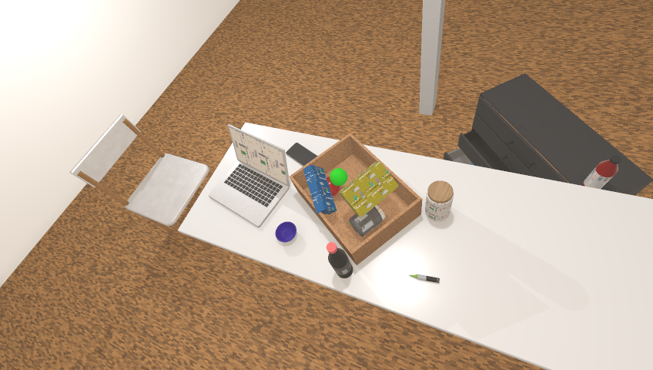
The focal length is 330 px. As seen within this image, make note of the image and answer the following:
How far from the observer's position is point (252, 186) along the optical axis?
140.4 centimetres

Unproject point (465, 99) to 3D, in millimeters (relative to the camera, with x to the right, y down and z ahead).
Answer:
(1056, -646, 2478)

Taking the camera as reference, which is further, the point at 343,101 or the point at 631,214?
the point at 343,101

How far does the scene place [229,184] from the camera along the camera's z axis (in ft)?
4.72

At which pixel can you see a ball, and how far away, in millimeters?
[338, 176], 1191 millimeters

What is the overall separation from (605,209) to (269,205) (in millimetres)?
1177

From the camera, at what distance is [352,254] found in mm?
1051

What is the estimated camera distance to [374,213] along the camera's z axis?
3.748 ft

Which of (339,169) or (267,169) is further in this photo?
(267,169)

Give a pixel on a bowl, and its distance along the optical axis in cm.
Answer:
(286, 231), 126.8 cm

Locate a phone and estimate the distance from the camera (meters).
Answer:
(300, 154), 1.444 meters

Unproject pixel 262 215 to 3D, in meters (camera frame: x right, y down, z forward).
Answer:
(-0.260, 0.123, 1.321)

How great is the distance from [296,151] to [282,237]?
1.328 ft

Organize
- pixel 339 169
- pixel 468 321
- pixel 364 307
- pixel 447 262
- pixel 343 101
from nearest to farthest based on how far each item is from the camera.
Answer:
pixel 468 321
pixel 447 262
pixel 339 169
pixel 364 307
pixel 343 101

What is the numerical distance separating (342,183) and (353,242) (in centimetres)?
21.7

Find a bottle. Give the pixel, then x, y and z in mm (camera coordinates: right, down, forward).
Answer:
(339, 260), at (39, 233, 1000)

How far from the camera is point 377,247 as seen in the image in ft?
3.76

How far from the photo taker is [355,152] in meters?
1.37

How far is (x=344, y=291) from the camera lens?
110.7 cm

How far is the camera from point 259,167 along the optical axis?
4.660ft

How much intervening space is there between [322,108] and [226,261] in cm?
144.0
